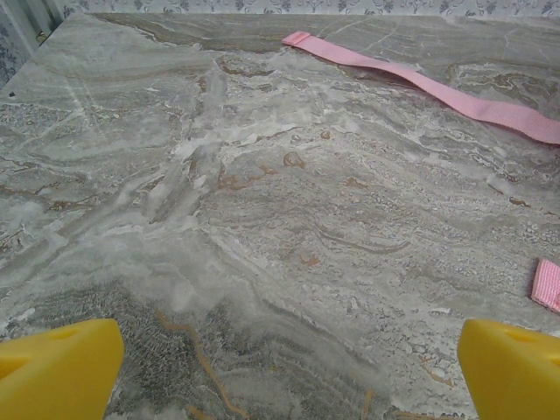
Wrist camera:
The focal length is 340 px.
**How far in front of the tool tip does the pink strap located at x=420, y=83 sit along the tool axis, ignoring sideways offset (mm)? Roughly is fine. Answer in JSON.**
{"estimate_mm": 226}

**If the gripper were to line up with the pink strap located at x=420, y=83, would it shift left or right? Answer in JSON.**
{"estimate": "right"}

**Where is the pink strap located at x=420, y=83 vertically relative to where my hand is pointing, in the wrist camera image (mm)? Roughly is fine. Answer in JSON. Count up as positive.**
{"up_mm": 45}

